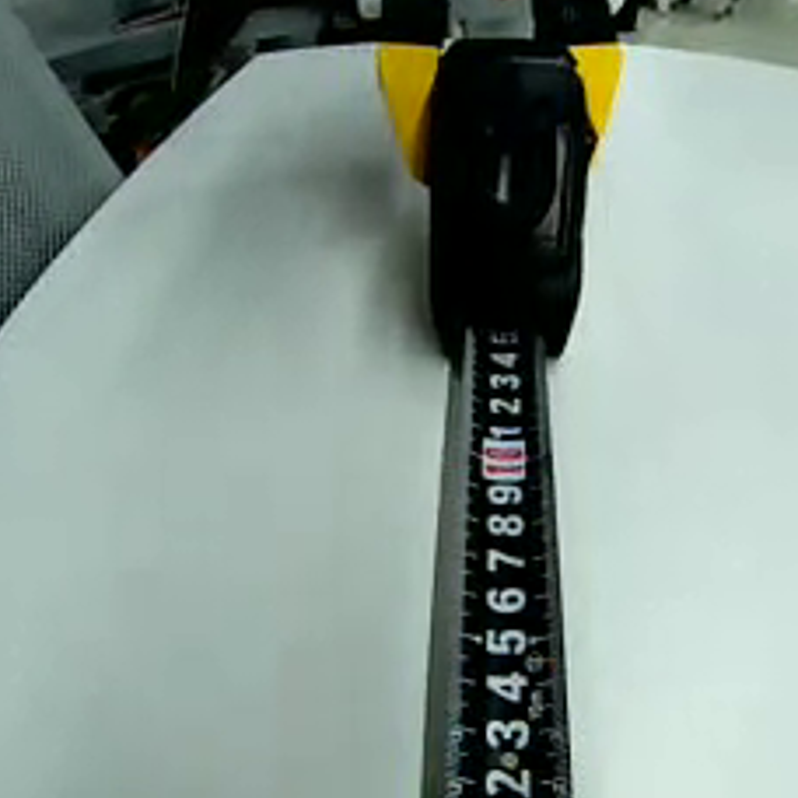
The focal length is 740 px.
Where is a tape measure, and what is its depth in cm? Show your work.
Pixel: (495, 645)
Endpoints: (439, 619), (562, 616)
Span in pixels = √((562 − 439)² + (619 − 616)²) = 123 px
Real span ≈ 2.5 cm
Depth = focal length × real span / span in pixels = 740 × 2.5 / 123 = 15.0 cm
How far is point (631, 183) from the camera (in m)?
0.309
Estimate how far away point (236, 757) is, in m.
0.138
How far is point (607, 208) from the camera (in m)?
0.293
